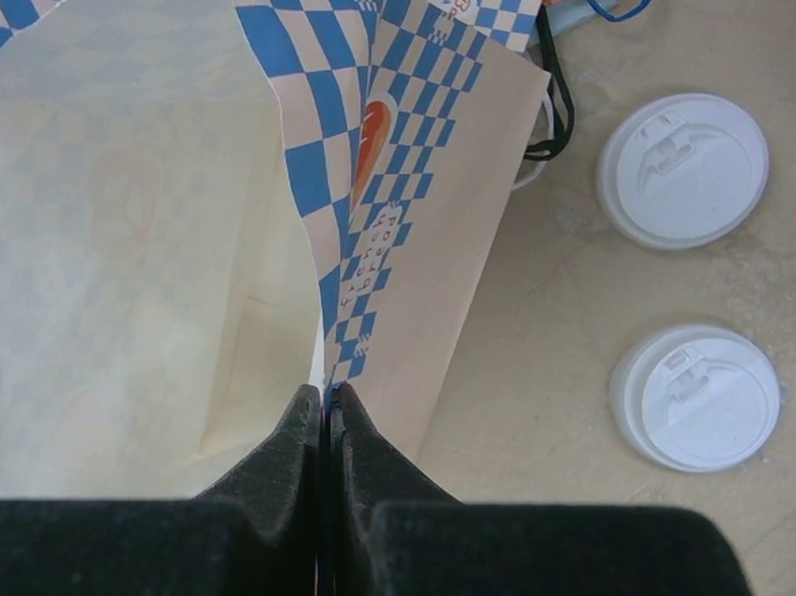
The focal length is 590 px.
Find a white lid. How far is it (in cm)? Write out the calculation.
Location: (683, 169)
Opposite edges: (650, 105), (716, 237)
Apparent size = sqrt((716 - 650)^2 + (237 - 105)^2) = 148 px
True size ≈ 8.5 cm
Distance = focal length * true size / apparent size = 590 * 8.5 / 148 = 33.9 cm
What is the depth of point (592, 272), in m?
0.382
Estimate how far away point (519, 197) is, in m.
0.393
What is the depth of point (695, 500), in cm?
37.0
